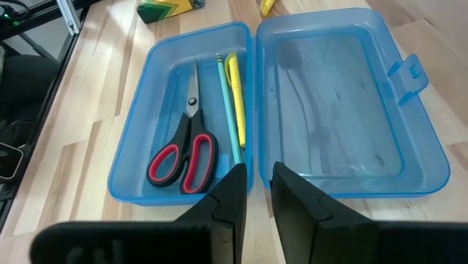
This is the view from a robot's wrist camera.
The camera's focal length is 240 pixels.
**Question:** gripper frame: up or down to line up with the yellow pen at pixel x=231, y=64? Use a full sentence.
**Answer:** To aim directly at the yellow pen at pixel x=231, y=64, the end effector must shift, in its own frame, up.

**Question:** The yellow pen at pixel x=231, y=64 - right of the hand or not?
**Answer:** No

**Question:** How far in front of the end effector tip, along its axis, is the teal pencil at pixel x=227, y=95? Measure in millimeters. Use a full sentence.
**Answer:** Only counting the approach direction, the teal pencil at pixel x=227, y=95 is forward of the fingertip plane by 174mm.

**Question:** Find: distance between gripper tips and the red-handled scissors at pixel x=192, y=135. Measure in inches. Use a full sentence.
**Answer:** The red-handled scissors at pixel x=192, y=135 is located 6.1in from the end effector's fingertips.

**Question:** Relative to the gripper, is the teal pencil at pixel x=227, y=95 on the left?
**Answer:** Yes

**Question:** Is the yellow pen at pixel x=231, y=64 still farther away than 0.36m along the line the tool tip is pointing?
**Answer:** No

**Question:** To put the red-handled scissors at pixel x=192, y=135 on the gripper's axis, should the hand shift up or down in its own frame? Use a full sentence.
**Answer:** For pointing at the red-handled scissors at pixel x=192, y=135, the required vertical shift in gripper coordinates is down.

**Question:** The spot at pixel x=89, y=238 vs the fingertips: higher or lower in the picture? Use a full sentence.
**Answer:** In the picture, the spot at pixel x=89, y=238 appears lower than the fingertips.

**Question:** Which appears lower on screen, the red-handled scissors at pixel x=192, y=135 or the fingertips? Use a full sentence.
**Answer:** In the image, the fingertips appear lower than the red-handled scissors at pixel x=192, y=135.

